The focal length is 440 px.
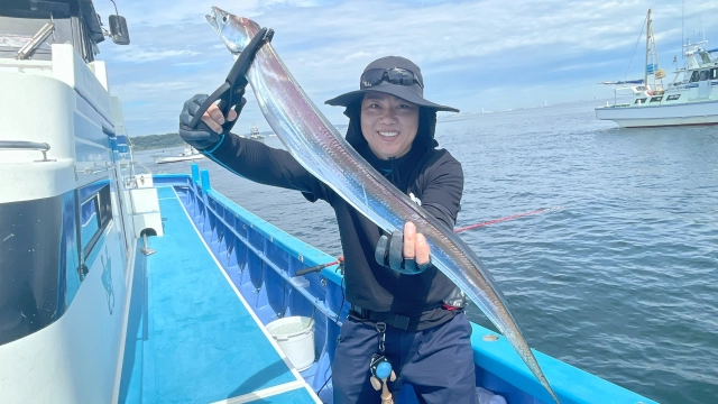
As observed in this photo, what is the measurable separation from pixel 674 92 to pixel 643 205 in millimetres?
31655

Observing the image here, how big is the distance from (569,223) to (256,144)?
13.7 m

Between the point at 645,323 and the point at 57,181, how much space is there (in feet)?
30.2

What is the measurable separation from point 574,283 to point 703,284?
8.17 feet

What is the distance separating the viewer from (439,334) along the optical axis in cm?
262

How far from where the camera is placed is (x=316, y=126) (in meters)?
2.19

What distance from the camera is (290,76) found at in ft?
7.36

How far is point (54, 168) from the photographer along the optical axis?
6.20 feet

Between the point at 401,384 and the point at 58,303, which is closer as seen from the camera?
the point at 58,303

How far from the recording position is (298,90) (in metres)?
2.22

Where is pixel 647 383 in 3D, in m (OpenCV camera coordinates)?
(4.26, 2.67, 6.48)

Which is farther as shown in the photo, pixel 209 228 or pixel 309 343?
pixel 209 228

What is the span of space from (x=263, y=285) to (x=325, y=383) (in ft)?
9.43

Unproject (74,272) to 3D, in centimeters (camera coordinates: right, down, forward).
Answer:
(-144, 36, 222)

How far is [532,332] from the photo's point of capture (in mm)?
8141

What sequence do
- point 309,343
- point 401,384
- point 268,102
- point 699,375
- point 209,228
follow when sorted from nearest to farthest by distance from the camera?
point 268,102
point 401,384
point 309,343
point 699,375
point 209,228

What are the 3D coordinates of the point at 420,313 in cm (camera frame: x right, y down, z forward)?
(37, 67, 263)

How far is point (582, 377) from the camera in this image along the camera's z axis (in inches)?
99.4

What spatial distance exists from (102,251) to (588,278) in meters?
9.76

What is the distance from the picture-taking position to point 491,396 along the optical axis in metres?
2.91

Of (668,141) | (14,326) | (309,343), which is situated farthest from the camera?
(668,141)

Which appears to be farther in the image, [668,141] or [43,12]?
[668,141]

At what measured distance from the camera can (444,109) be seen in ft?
8.61
